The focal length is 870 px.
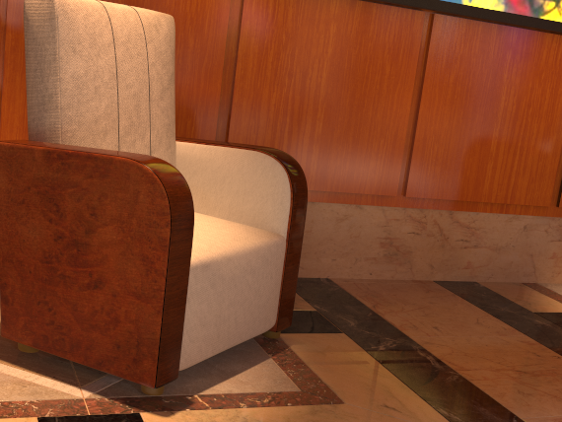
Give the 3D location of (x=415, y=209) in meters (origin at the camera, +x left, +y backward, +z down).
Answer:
(-0.57, -3.70, -0.01)

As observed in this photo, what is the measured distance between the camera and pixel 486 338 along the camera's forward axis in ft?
10.1

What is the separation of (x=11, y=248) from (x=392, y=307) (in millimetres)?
1518

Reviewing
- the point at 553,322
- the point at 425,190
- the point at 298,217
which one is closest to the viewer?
the point at 298,217

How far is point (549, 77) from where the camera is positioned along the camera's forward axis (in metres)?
3.75

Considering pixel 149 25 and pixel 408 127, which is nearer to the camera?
pixel 149 25

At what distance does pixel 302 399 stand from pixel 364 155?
142cm

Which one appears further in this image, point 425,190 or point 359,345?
point 425,190

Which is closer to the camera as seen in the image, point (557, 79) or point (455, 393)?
point (455, 393)

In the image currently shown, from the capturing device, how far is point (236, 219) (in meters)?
2.74

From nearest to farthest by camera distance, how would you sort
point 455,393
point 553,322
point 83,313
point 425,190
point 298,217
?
point 83,313
point 455,393
point 298,217
point 553,322
point 425,190

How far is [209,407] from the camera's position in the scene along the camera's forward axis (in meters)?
2.21

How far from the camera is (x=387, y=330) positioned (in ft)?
9.90

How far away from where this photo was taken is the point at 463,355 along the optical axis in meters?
2.85

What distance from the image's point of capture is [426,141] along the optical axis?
3604 millimetres

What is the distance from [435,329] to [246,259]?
951 mm

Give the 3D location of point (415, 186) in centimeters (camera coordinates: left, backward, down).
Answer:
(-56, -363, -10)

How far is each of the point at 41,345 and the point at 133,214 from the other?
479 mm

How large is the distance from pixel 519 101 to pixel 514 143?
183mm

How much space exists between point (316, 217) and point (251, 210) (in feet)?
2.88

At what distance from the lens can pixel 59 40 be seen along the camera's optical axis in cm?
235

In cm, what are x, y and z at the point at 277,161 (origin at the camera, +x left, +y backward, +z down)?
(1, -266, -15)

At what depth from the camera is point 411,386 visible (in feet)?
8.28
